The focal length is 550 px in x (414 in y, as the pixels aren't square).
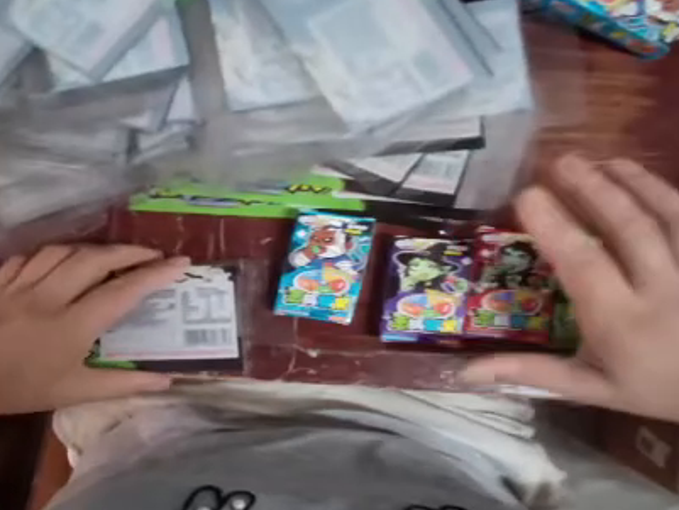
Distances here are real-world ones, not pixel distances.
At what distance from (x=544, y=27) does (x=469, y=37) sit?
1.84 inches

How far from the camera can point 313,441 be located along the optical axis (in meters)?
0.278

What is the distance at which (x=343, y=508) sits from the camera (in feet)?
0.682

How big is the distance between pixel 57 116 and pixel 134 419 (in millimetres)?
257

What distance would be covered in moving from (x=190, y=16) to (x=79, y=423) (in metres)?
0.354

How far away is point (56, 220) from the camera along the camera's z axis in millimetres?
328

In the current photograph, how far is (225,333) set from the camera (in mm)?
306

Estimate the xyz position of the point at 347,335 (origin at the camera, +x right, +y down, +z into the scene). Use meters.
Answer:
(0.003, 0.066, 0.336)

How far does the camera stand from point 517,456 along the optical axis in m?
0.362

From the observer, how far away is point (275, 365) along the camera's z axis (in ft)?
1.080

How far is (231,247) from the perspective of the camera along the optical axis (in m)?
0.336

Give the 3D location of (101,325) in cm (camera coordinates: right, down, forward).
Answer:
(-12.8, 5.0, 27.2)

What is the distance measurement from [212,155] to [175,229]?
0.064m

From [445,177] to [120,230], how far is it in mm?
199

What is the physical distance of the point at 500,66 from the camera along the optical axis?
1.086ft

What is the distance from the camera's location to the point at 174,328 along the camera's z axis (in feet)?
0.994

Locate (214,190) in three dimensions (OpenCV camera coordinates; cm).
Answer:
(-7.9, -5.2, 33.4)
